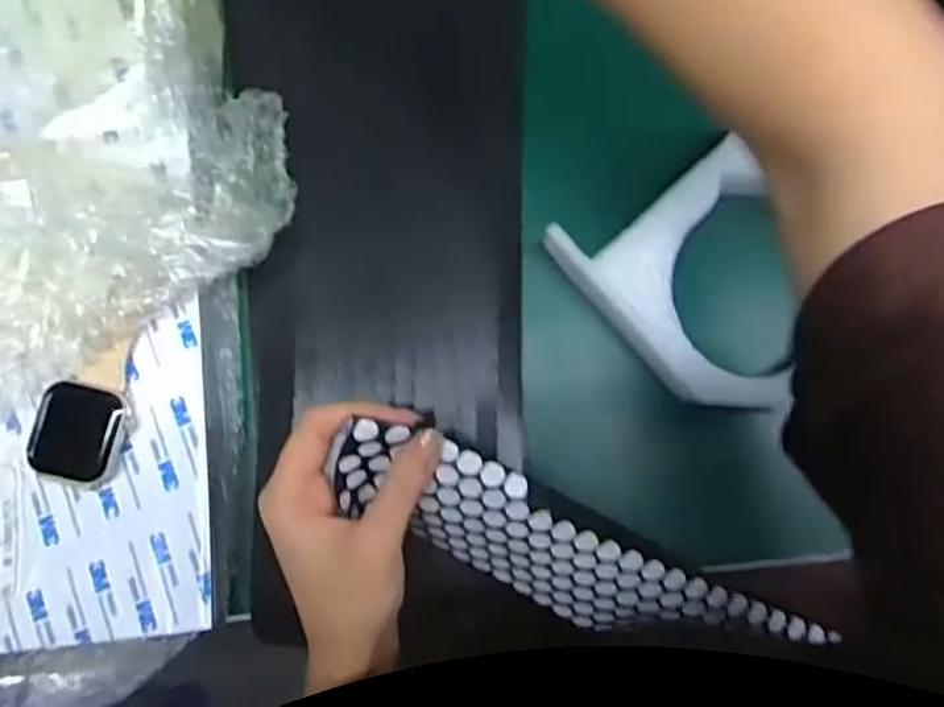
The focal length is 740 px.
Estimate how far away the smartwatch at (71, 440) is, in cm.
31.5
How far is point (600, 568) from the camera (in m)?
0.312
